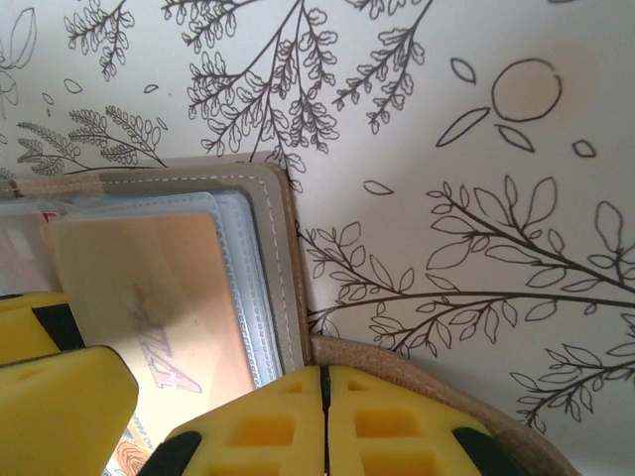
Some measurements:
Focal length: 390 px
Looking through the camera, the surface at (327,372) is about 8.5 centimetres away.
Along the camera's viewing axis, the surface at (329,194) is 7.7 centimetres out.
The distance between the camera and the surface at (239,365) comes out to 9.5 centimetres.
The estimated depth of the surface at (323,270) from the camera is 8.4 centimetres.
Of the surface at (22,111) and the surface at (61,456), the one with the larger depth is the surface at (22,111).
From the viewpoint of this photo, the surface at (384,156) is 6.9 centimetres away.
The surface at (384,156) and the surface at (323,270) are 2.9 centimetres apart.
